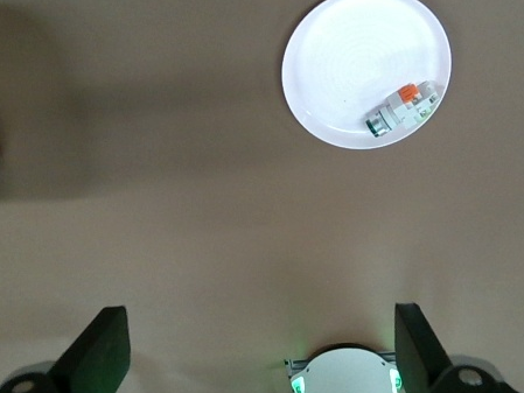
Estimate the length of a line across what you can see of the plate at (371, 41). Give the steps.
Real size ≈ 18.5 cm
Edges: (283, 68), (449, 68)
Size in the image = 449 − 283 = 166 px
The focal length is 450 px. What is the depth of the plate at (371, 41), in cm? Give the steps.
Distance = focal length × real size / size in the image = 450 × 18.5 / 166 = 50.2 cm
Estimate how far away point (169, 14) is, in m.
0.48
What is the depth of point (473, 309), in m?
0.69
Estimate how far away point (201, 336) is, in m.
0.72
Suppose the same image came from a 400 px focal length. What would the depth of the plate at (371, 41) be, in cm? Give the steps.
Distance = focal length × real size / size in the image = 400 × 18.5 / 166 = 44.6 cm
